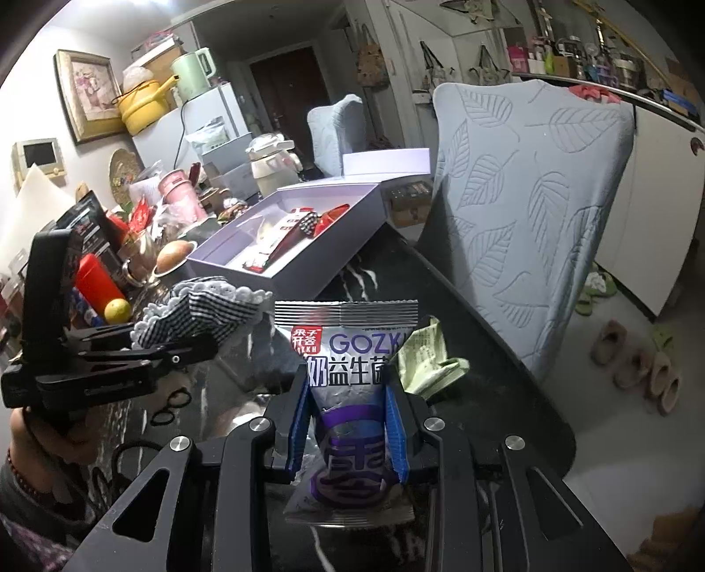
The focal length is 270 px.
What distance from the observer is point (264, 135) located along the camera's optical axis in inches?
20.50

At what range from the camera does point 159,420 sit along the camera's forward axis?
0.219 metres

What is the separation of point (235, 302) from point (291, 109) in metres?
4.004

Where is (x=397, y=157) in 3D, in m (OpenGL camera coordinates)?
(0.110, 0.314, -0.529)

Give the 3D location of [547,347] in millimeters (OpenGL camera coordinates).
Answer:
(332, -79, -358)

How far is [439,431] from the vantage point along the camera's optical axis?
0.070m

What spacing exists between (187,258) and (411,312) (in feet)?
1.198

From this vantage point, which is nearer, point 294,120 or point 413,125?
point 413,125

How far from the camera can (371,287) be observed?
0.943 feet

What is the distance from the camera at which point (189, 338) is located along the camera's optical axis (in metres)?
0.173

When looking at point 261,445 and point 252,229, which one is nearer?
point 261,445

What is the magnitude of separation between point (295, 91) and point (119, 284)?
3.793 m

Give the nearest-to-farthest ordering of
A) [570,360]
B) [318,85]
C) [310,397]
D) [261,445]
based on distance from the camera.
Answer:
[261,445] < [310,397] < [570,360] < [318,85]

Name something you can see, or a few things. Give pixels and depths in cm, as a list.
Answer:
- silver snack pouch [347, 352]: 11.1 cm

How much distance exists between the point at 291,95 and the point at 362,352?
13.529ft

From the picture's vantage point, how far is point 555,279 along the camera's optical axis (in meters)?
0.326

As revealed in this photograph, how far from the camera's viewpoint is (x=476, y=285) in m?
0.480

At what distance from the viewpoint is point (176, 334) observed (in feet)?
0.549
